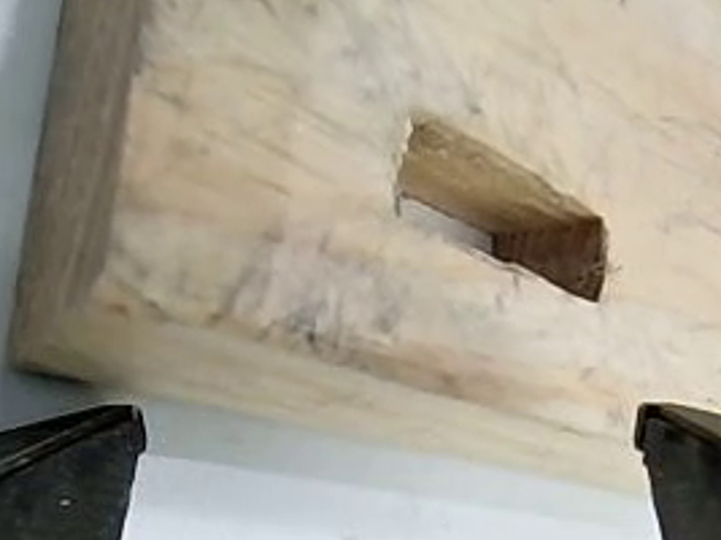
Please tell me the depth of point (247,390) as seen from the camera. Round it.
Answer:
Roughly 0.09 m
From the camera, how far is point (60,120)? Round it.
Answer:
Roughly 0.09 m
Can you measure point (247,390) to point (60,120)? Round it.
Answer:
Roughly 0.03 m
